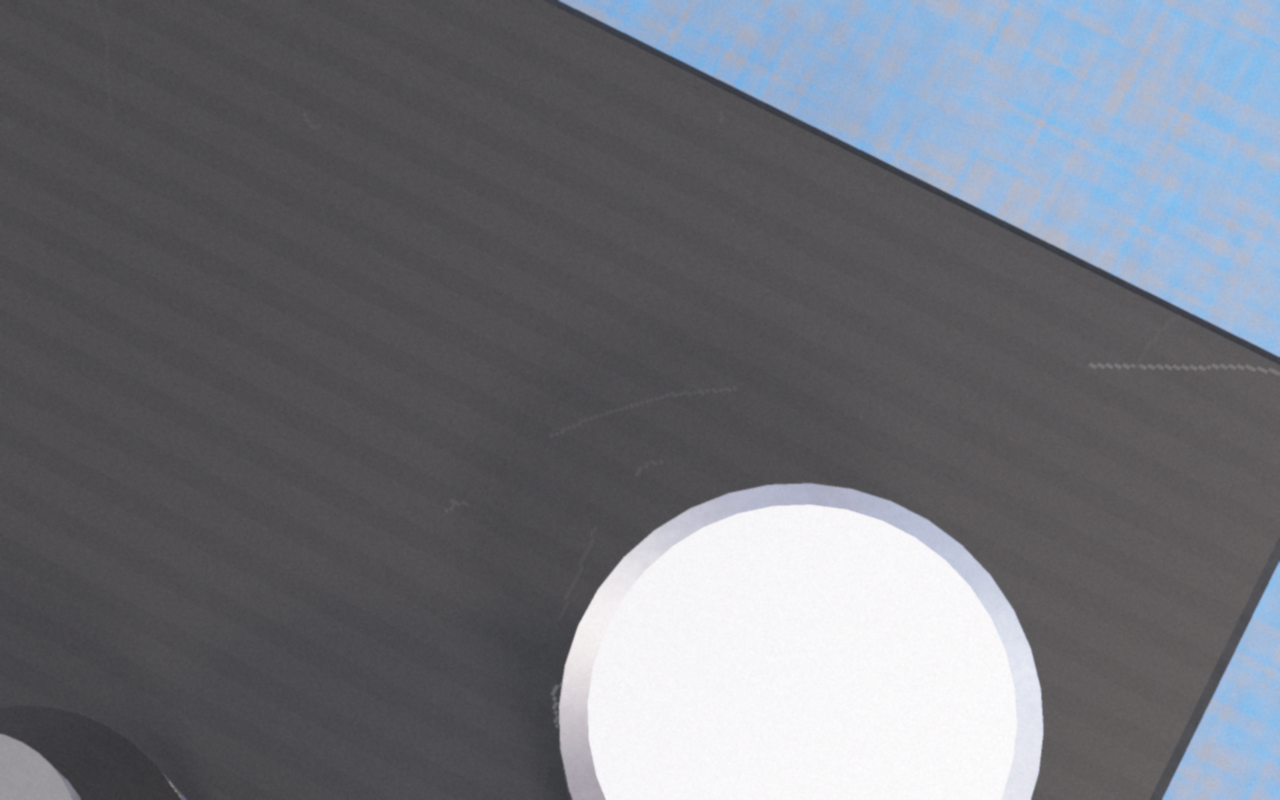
Quick one: the spot at (481,266) nearer the lens than the spot at (808,686)? -> Nope
For this image, determine the depth of the spot at (547,628). Use centimeters. Tell me briefly. -> About 60.7 cm.
Is the spot at (402,150) set back farther from the camera than the spot at (1006,637)? -> Yep
